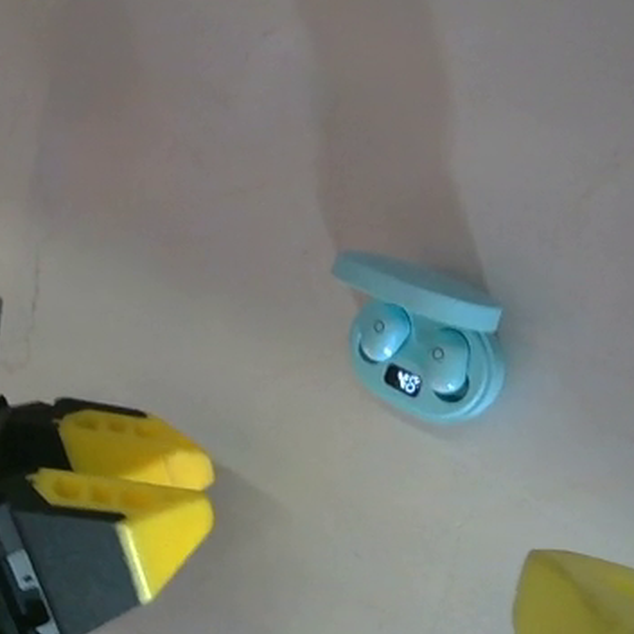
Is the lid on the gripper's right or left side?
right
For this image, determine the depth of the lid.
0.212 metres
